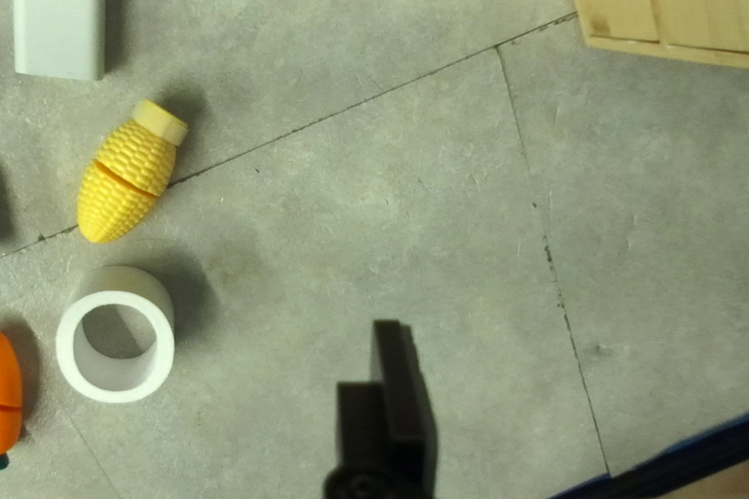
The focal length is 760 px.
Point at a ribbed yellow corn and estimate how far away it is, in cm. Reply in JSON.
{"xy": [126, 176], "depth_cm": 37.3}
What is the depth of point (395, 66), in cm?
40.8
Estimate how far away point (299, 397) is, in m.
0.478
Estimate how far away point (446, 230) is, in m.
0.449
